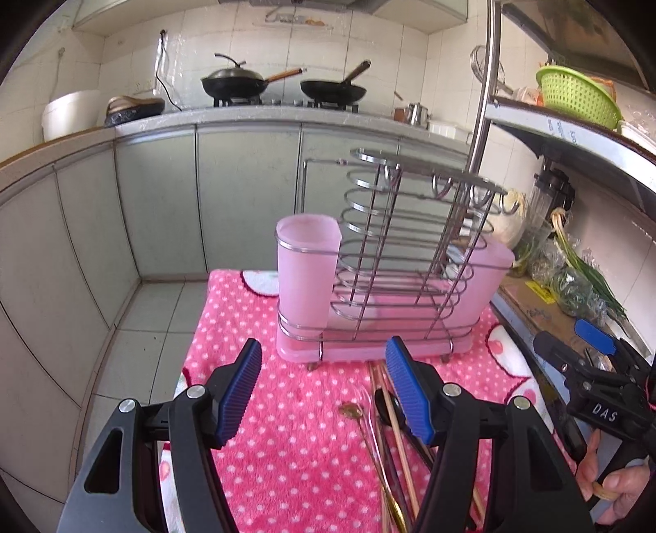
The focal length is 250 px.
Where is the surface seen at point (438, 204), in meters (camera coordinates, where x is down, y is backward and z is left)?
(-0.346, -1.079, -0.529)

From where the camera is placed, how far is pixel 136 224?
852 millimetres

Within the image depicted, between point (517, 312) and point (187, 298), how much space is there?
3.875 feet

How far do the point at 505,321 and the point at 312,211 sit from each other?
0.805m

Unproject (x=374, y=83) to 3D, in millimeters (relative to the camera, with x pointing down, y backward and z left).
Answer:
(-1149, -1145, -282)

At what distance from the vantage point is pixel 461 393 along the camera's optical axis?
71mm

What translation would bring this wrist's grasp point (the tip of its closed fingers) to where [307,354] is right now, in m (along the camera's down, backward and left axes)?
(0.050, -0.143, 0.020)

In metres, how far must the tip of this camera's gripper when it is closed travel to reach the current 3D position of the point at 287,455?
0.159

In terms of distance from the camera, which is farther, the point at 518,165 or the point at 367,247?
the point at 367,247

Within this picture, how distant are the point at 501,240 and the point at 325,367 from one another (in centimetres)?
46.8

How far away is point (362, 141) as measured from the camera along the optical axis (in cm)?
86.3

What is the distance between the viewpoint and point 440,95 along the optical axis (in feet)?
3.403

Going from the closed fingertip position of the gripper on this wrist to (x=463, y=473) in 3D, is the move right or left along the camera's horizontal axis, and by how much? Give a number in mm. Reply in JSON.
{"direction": "right", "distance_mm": 34}

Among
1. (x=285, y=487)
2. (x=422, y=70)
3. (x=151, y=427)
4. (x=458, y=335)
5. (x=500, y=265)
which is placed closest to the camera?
(x=151, y=427)

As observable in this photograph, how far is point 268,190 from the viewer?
0.917 meters

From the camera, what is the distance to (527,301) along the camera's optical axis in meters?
0.412

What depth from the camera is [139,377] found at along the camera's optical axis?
653mm

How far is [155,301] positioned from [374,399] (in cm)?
109.1

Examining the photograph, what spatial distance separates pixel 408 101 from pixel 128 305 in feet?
6.249

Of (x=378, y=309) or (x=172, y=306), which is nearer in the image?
(x=378, y=309)

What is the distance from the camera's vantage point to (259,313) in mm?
349

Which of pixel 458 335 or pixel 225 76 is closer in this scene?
pixel 458 335

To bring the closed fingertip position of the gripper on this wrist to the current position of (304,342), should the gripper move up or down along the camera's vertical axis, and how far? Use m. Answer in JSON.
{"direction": "down", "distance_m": 0.038}

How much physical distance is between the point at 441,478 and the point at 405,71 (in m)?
1.748

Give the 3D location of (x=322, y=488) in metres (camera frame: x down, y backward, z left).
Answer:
(0.196, -0.176, 0.003)

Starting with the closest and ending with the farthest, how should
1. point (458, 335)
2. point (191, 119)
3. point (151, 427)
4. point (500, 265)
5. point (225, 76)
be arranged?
point (151, 427) < point (500, 265) < point (458, 335) < point (191, 119) < point (225, 76)

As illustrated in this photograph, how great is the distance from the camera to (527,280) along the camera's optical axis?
48.6 cm
